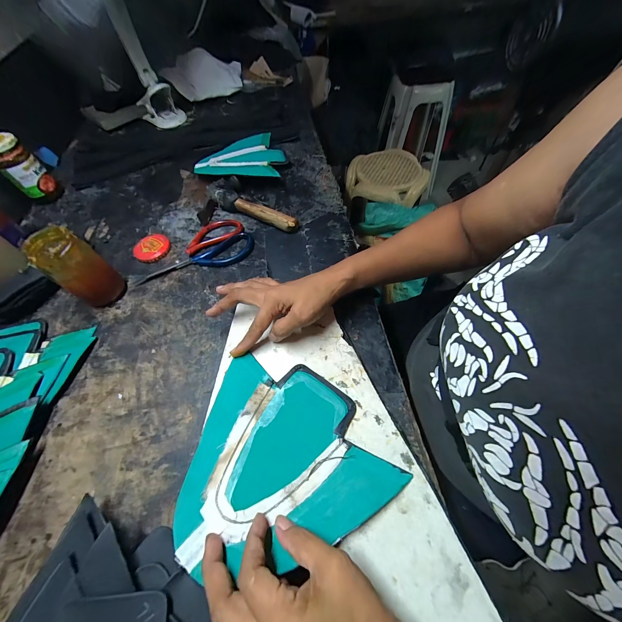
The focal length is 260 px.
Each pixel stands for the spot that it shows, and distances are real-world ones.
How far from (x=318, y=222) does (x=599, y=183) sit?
1.175 ft

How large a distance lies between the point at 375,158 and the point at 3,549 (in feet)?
4.451

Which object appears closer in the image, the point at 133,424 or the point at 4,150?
the point at 133,424

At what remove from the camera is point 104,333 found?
379 millimetres

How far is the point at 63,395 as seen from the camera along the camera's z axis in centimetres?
33.3

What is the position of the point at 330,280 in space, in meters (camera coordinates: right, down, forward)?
(0.023, -0.035, 0.307)

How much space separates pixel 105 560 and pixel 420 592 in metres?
0.254

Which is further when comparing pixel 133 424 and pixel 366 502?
pixel 133 424

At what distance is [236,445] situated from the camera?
26.6cm

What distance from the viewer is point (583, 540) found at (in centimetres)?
14.9

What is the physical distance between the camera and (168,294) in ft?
1.334

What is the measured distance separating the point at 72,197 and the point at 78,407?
0.469 meters

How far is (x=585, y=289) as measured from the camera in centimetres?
16.6

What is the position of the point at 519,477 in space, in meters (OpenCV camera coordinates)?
(0.139, 0.111, 0.176)

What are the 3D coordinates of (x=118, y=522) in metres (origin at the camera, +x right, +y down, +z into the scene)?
(-0.191, 0.209, 0.262)

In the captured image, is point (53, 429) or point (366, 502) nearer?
point (366, 502)

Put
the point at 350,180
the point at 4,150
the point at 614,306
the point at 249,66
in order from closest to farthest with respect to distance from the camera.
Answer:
the point at 614,306
the point at 4,150
the point at 249,66
the point at 350,180

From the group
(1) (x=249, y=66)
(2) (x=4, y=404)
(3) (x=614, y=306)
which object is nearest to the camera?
(3) (x=614, y=306)

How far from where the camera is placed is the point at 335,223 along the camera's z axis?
46.6 cm

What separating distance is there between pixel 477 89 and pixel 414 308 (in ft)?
5.770

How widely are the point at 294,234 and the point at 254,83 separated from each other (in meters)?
0.643

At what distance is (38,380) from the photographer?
1.052ft

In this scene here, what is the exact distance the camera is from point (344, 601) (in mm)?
167
